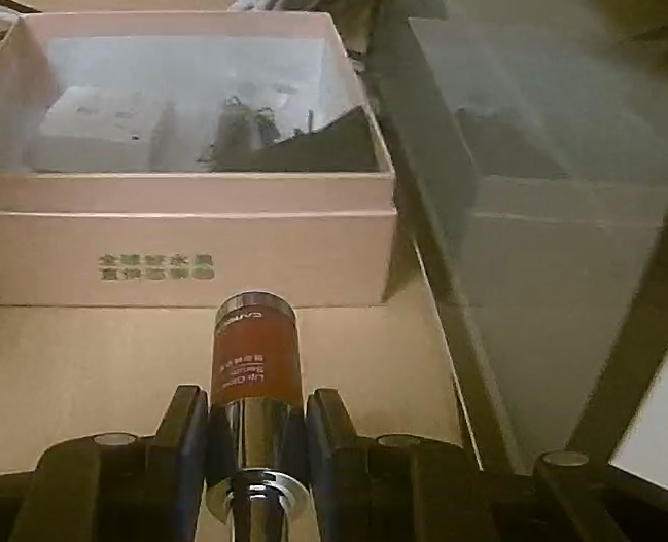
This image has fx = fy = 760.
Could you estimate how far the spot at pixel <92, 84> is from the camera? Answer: The range from the camera to the spot at pixel <92, 84> is 44 centimeters.
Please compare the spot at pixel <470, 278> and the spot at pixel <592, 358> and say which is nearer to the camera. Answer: In this photo, of the spot at pixel <470, 278> and the spot at pixel <592, 358>, the one closer to the camera is the spot at pixel <592, 358>.
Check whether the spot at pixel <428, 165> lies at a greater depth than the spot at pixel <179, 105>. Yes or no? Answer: No.
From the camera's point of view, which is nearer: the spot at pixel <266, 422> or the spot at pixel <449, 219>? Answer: Looking at the spot at pixel <266, 422> and the spot at pixel <449, 219>, the camera sits closer to the spot at pixel <266, 422>.
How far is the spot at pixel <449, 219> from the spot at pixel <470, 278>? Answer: The distance from the spot at pixel <449, 219> to the spot at pixel <470, 278> is 4 centimeters.
